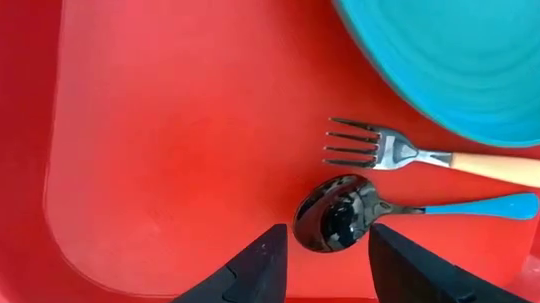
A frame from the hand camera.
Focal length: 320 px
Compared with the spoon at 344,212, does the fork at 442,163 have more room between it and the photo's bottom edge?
yes
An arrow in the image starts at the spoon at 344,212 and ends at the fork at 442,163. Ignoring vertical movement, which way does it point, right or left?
right
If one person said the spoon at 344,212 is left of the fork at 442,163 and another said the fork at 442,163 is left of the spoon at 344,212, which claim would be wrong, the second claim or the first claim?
the second claim
